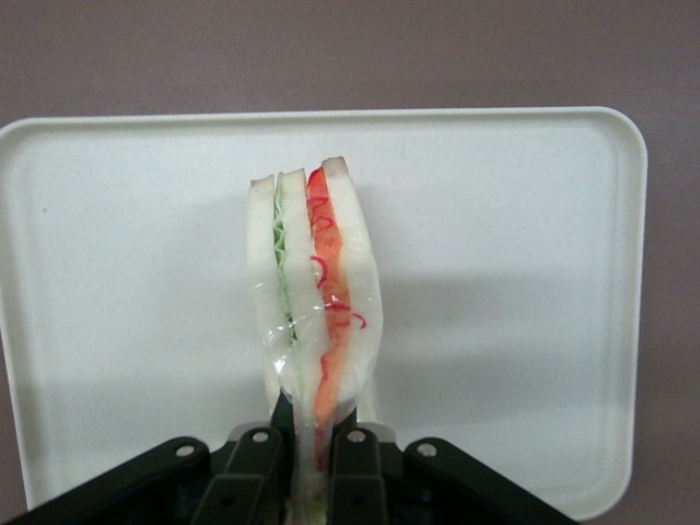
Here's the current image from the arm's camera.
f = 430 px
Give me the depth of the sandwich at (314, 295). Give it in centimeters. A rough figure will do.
Looks like 15 cm.
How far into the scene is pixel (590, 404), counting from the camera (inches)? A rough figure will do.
Roughly 11 in.
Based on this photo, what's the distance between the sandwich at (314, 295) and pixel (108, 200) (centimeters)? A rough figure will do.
approx 16 cm
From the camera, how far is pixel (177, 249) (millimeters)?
248 mm, roughly.
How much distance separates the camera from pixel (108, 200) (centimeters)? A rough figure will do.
24 cm from the camera.
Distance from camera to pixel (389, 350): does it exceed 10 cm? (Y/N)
Y.
